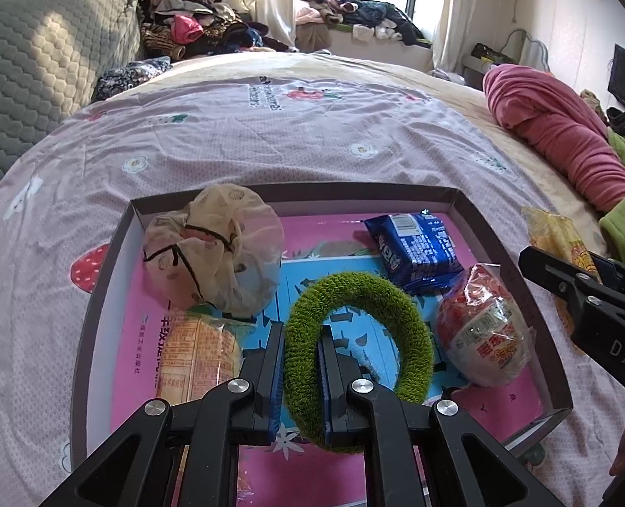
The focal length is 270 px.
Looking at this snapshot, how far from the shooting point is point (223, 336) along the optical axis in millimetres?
128

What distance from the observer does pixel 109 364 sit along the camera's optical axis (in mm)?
122

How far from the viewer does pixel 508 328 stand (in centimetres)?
11.7

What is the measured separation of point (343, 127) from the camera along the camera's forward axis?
1.144 feet

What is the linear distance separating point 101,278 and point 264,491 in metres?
0.160

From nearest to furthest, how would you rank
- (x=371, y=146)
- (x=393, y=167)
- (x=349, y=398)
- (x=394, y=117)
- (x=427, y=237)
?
(x=349, y=398) → (x=427, y=237) → (x=393, y=167) → (x=371, y=146) → (x=394, y=117)

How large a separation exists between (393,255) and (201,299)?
0.131m

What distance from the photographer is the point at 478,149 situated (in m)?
0.391

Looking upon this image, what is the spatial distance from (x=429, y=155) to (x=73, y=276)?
1.364 feet

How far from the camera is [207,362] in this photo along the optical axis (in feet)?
0.383

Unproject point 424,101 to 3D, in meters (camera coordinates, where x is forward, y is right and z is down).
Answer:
(0.560, 0.279, -0.378)

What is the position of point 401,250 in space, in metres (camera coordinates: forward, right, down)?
(0.184, 0.062, -0.002)

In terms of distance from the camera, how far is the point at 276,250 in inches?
6.77

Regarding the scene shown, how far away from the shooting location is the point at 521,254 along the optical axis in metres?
0.124

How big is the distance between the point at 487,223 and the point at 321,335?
191 mm

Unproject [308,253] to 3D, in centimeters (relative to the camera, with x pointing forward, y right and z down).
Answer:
(20.3, -0.3, 0.0)

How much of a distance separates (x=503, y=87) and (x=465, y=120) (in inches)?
10.94

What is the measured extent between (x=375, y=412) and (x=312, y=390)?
3.7cm

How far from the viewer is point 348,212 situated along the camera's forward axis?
0.233 metres

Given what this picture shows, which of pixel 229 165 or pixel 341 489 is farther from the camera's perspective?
pixel 229 165

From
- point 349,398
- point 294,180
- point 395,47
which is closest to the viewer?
point 349,398

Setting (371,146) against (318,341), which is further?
(371,146)

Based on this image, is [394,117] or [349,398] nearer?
[349,398]
